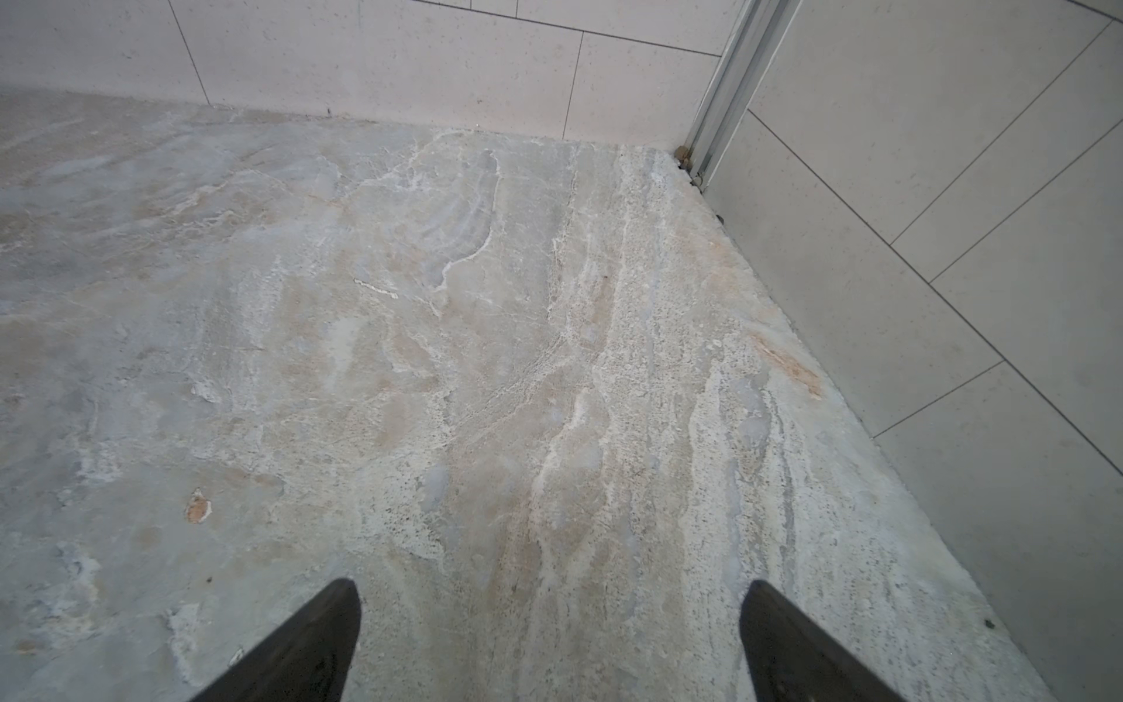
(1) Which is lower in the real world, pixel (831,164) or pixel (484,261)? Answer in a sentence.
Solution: Pixel (484,261) is lower.
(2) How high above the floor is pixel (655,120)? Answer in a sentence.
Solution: It's 1.7 cm up.
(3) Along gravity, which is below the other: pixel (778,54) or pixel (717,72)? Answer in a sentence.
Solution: Pixel (717,72) is lower.
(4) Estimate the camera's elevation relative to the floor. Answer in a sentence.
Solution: The camera is at 17.2 cm.
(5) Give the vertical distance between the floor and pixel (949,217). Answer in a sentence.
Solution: It's 7.9 cm up.
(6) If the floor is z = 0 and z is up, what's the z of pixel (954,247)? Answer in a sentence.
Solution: It's 7.0 cm up.
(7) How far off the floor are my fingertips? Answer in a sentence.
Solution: I'd estimate 6.8 cm.
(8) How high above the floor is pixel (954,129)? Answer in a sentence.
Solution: It's 11.2 cm up.
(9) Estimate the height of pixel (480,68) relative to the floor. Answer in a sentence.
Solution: It's 3.9 cm up.
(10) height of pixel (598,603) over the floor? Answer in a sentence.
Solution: It's 0.0 cm up.
